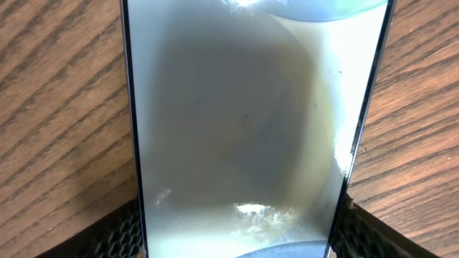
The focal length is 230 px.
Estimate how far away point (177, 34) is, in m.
0.069
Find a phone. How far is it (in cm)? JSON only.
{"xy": [252, 70], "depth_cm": 7.2}
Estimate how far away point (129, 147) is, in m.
0.088
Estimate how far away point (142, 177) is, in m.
0.084
